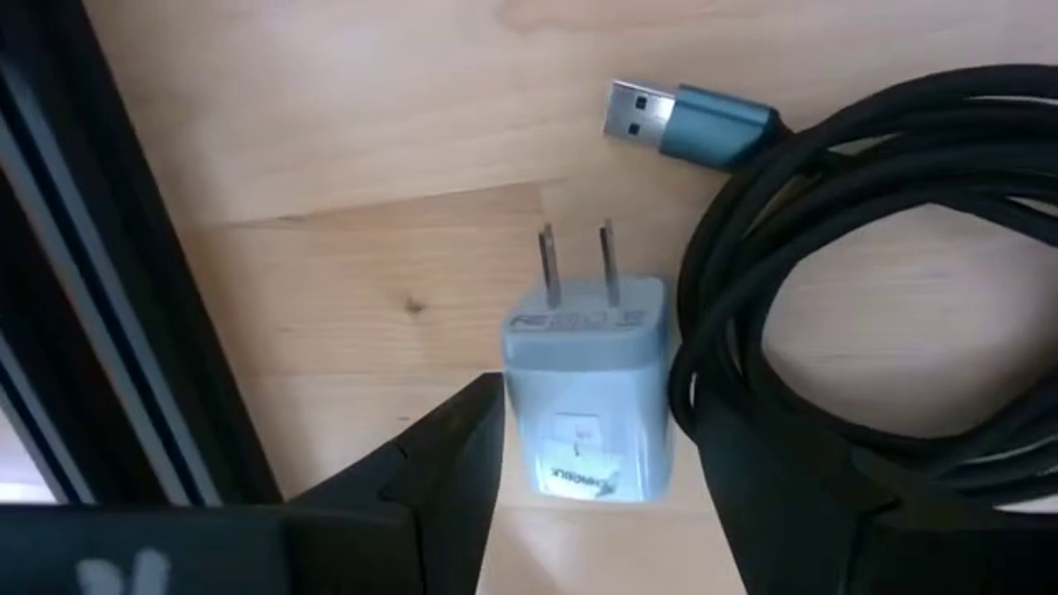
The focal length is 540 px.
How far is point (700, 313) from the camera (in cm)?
10.5
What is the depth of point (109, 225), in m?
0.14
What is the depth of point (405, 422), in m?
0.16
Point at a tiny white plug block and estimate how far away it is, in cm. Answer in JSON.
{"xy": [589, 405], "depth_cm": 9.9}
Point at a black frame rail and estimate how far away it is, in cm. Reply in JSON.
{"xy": [100, 283], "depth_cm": 14.1}
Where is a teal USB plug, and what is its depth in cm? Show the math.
Position in the image: (681, 123)
Edge pixels: (607, 104), (770, 144)
Span in pixels = sqrt((770 - 607)^2 + (144 - 104)^2) = 168 px
Real span: about 3.2 cm
Depth = focal length * real span / span in pixels = 540 * 3.2 / 168 = 10.3 cm
